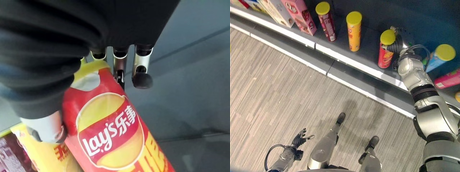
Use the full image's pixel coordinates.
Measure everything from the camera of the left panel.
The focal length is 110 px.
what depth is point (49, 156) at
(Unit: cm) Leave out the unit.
15.2
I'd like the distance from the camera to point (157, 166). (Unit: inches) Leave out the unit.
3.6
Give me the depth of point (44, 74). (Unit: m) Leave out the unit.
0.050
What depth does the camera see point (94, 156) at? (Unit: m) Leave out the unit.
0.083
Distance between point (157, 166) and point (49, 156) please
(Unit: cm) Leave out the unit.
13.8
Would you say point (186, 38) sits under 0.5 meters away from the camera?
Yes
